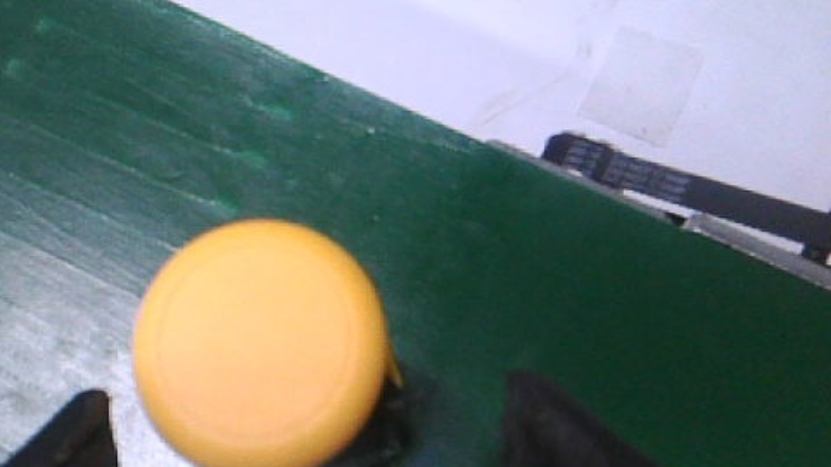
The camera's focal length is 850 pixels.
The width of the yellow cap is 0.037 m.
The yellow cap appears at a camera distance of 0.121 m.
